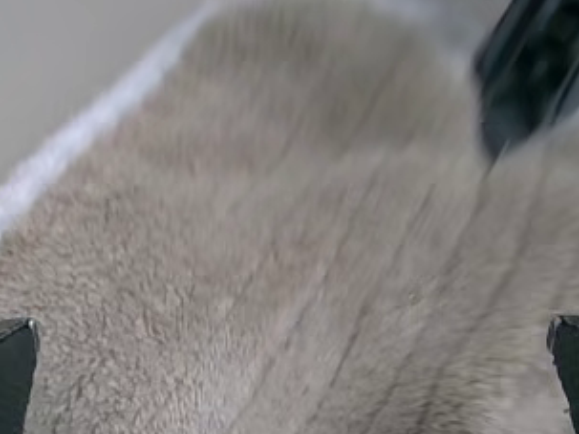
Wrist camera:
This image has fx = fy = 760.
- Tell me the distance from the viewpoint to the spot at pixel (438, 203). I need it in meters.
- 0.179 m or so.
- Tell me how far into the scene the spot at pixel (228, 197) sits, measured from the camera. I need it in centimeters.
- It's roughly 17.2 cm from the lens.
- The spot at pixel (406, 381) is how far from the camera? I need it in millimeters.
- The depth is 137 mm.
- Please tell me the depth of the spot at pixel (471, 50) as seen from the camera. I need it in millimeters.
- I'd say 209 mm.
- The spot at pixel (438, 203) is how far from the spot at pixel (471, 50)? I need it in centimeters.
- My estimate is 5.2 cm.
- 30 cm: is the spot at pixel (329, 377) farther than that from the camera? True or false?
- false
